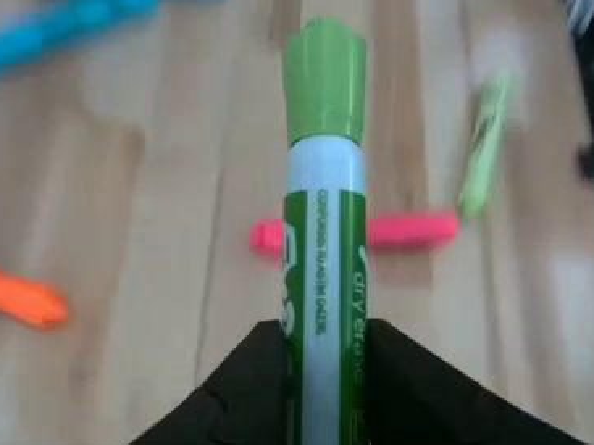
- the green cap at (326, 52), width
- 1.7 cm
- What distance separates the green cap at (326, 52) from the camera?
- 10.7 cm
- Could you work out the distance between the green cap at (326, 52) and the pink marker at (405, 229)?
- 20.4 cm
